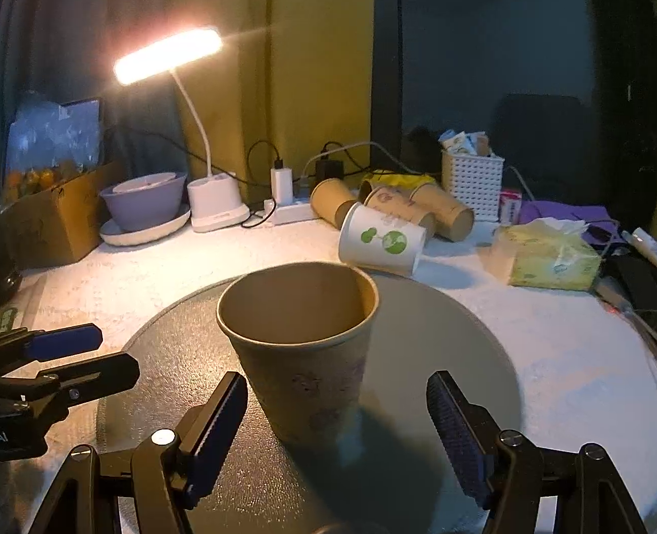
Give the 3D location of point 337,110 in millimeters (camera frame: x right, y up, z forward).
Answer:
(14, 274, 496)

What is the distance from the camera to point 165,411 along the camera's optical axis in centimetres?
17.0

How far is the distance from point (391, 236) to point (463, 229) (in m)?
0.157

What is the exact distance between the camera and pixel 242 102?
466 mm

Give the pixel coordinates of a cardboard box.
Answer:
(58, 220)

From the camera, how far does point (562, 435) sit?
0.444 ft

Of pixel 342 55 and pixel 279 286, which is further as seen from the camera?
pixel 342 55

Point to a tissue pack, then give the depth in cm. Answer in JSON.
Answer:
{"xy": [548, 260], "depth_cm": 27.5}

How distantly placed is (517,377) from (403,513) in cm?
13.2

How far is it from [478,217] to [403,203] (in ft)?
0.650

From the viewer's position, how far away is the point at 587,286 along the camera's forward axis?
270 mm

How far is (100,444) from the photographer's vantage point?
0.452ft

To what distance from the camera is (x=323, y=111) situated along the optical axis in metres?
0.494

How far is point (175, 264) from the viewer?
1.225 feet

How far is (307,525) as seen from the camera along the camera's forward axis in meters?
0.108

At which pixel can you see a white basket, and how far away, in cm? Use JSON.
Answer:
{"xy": [472, 179], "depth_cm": 47.0}

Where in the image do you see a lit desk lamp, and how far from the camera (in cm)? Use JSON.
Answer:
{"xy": [210, 204], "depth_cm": 50.7}

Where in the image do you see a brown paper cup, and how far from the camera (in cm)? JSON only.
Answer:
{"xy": [306, 351], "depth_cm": 10.7}

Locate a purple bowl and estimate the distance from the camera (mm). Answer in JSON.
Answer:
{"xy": [144, 204], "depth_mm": 425}

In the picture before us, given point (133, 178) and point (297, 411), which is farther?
point (133, 178)

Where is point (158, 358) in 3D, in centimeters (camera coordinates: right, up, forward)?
(-13.7, -7.1, 21.6)

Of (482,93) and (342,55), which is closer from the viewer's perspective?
(342,55)

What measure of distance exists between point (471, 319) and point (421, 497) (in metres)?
0.169
